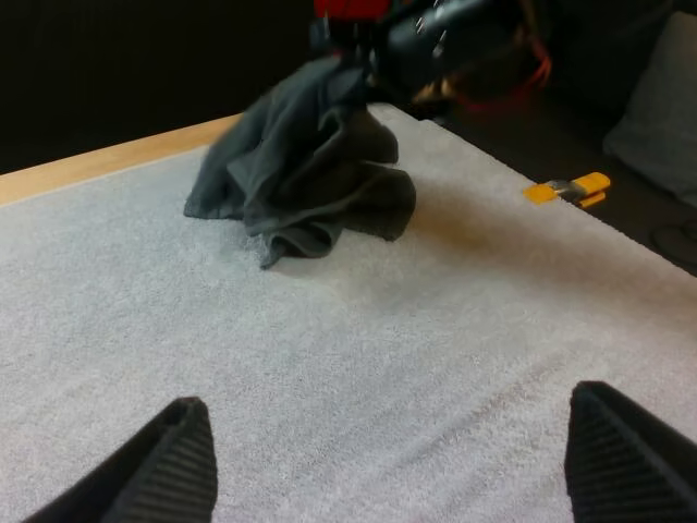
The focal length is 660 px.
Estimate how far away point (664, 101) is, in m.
1.25
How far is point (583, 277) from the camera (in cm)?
64.1
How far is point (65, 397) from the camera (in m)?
0.47
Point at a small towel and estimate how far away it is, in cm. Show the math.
Pixel: (296, 173)
Endpoints: (210, 218), (390, 132)
Apparent span = sqrt((390 - 210)^2 + (218 - 132)^2) = 199 px
Actual span: about 19.4 cm
Depth = focal length * actual span / apparent span = 660 * 19.4 / 199 = 64.3 cm
